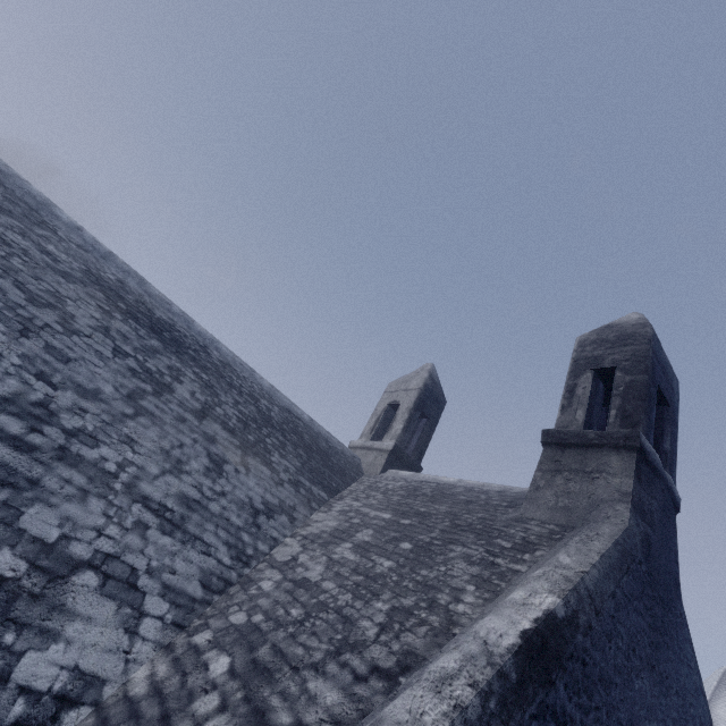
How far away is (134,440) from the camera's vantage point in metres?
4.48

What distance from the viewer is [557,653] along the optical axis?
8.94 ft

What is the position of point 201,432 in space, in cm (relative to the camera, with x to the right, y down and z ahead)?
(-247, 107, 554)

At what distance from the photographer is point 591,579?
340 cm

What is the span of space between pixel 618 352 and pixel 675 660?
428 centimetres

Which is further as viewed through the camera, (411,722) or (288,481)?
(288,481)

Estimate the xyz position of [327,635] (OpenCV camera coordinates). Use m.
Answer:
(-0.31, 2.37, 3.16)

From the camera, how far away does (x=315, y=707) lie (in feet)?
8.03

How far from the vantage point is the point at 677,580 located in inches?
194

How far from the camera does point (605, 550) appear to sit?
377 cm

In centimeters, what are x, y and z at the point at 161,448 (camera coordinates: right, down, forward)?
(-263, 112, 474)

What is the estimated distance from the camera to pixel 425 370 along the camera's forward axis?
38.2ft

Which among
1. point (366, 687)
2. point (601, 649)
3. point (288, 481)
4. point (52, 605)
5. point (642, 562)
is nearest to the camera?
point (366, 687)

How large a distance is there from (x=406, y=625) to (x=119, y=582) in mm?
2634

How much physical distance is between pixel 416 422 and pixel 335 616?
7.79 metres

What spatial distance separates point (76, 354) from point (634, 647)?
7.31 m

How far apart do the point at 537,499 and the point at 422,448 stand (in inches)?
202

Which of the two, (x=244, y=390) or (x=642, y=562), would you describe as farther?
(x=244, y=390)

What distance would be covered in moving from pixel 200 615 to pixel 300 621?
1.12 m

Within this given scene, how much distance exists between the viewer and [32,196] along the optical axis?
6316 millimetres

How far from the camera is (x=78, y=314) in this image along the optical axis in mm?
5258

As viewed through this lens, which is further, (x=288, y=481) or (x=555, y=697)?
(x=288, y=481)

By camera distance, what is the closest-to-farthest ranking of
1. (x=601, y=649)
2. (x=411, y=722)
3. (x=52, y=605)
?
(x=411, y=722) < (x=52, y=605) < (x=601, y=649)
